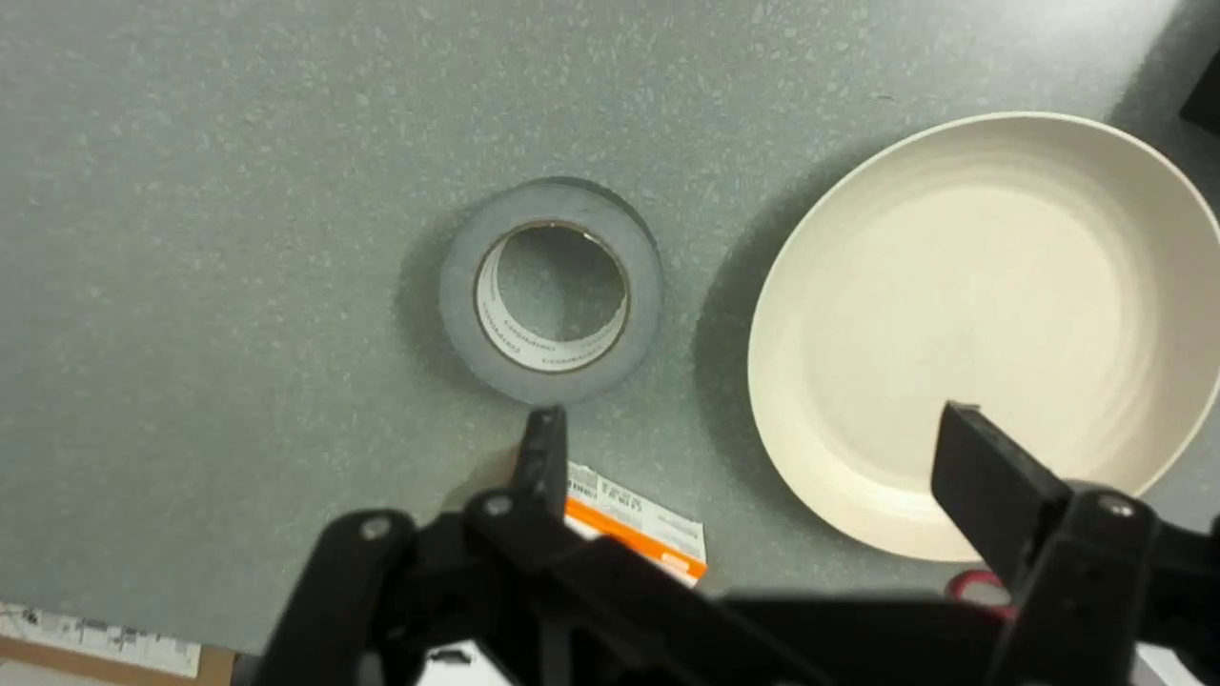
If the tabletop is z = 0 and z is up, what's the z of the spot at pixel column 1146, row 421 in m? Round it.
About 0.03 metres
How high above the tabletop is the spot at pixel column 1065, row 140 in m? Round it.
About 0.03 metres
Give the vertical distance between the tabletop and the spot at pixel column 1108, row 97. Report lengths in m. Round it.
About 0.00 metres
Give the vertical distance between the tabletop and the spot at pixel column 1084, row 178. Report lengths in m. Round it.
About 0.02 metres
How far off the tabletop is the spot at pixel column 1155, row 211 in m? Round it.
About 0.03 metres
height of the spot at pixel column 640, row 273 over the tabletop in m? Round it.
About 0.05 metres
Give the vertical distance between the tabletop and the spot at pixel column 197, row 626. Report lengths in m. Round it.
About 0.00 metres
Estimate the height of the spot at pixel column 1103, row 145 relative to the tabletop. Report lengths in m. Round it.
About 0.03 metres
